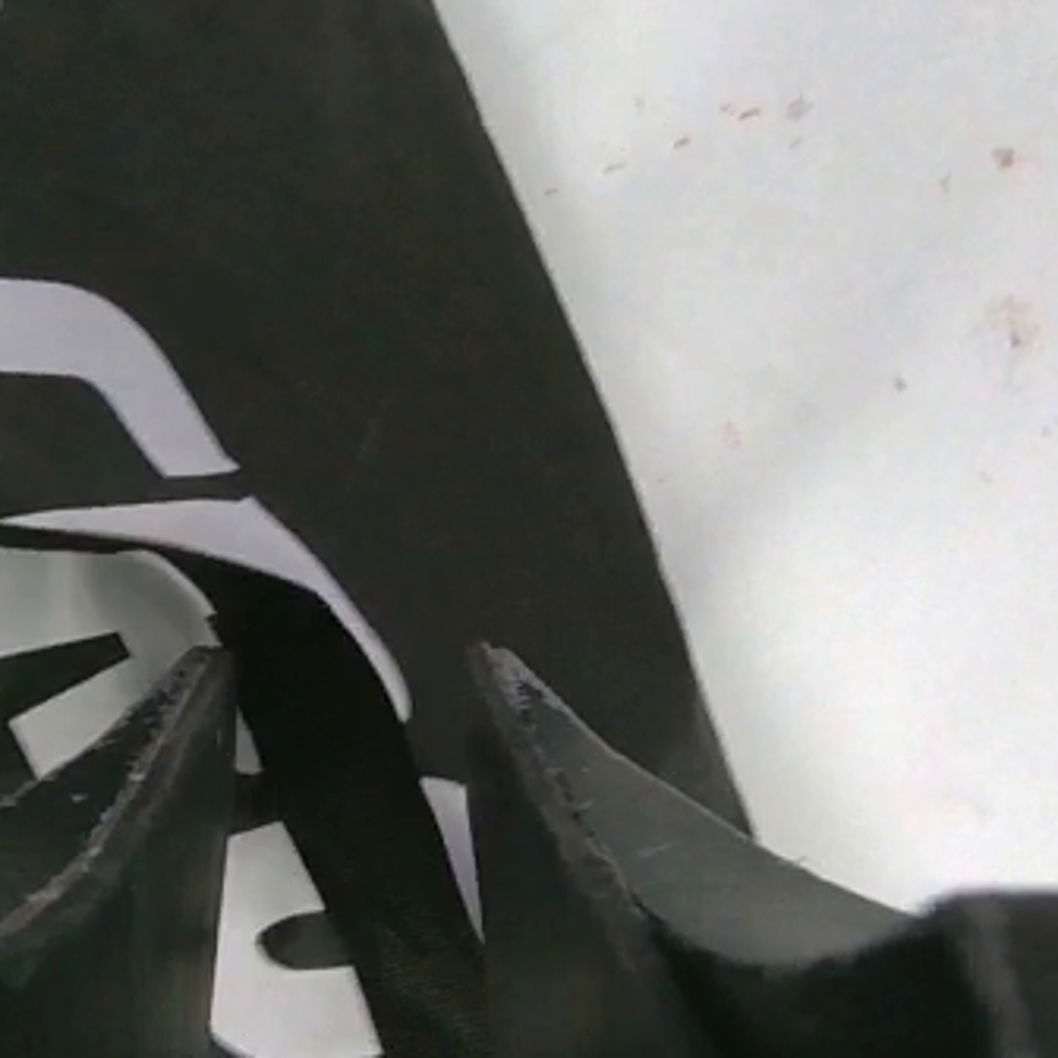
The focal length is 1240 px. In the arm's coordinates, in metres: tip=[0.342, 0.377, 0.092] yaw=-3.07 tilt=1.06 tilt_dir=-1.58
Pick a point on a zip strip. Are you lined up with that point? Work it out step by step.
Zip strip: pixel (360, 810)
Going straight down, the gripper lands at: (300, 694)
Error right in the picture ≈ 0.010 m
Error up in the picture ≈ -0.019 m
Picture right, in the arm's axes = (cos(yaw), sin(yaw)) = (cos(-3.07), sin(-3.07)) = (-0.997, -0.072)
Picture up, in the arm's axes = (-sin(yaw), cos(yaw)) = (0.072, -0.997)
Move = error right × picture right + error up × picture up = 0.010 × (-0.997, -0.072) + (-0.019) × (0.072, -0.997) = (-0.011, 0.018) m
Goal = tip + move = (0.342, 0.377) + (-0.011, 0.018) = (0.331, 0.395) m
Length of the move = √((-0.011)² + 0.018²) = 0.021 m
Lined up (within 0.02 m)? 0.021 ≥ 0.02, so no
